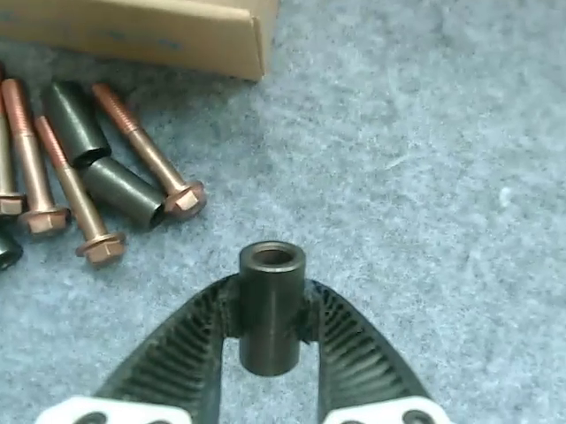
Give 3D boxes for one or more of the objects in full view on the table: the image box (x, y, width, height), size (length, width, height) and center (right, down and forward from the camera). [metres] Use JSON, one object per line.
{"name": "copper flange bolt", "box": [35, 117, 90, 149], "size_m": [0.073, 0.017, 0.017], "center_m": [-0.094, -0.009, 0.179]}
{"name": "copper flange bolt", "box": [92, 83, 114, 136], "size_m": [0.075, 0.017, 0.017], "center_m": [-0.059, -0.029, 0.180]}

